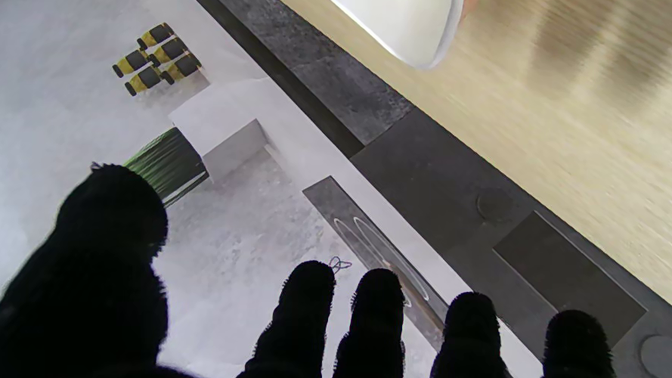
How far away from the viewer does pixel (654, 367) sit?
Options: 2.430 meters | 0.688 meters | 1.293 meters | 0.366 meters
0.366 meters
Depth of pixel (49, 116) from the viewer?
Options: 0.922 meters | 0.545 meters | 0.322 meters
0.545 meters
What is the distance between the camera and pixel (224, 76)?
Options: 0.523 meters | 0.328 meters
0.523 meters
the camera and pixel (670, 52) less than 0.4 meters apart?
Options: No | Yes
Yes
